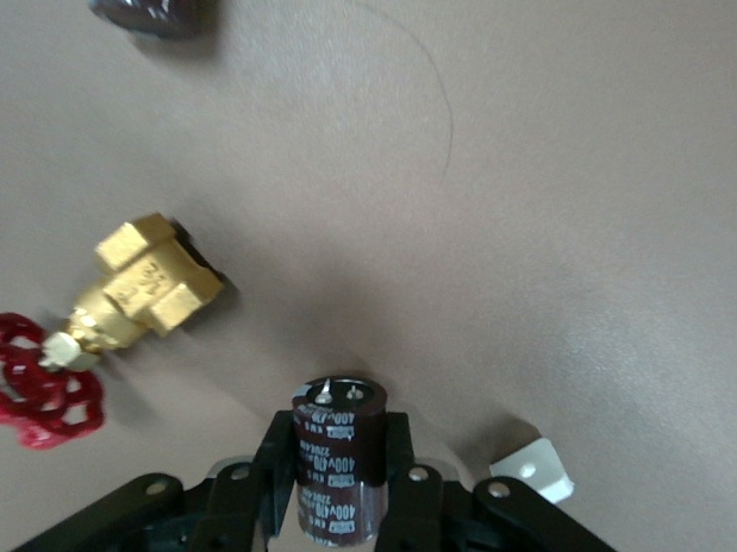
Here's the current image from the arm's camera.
more remote of pixel (325, 64) and the dark block at (152, 8) = Pixel (325, 64).
est. distance the capacitor at (339, 460) to the dark block at (152, 8) = 5.4 inches.
Euclidean distance the red handle at (32, 389) to pixel (127, 456) = 2.1 inches.
estimated depth of the capacitor at (339, 460) = 5.3 inches.
the red handle at (32, 389) depth value = 5.5 inches.
depth diff pixel (656, 455) - pixel (50, 389) = 1.2 inches.
distance from pixel (50, 389) to pixel (295, 152) = 4.3 inches.
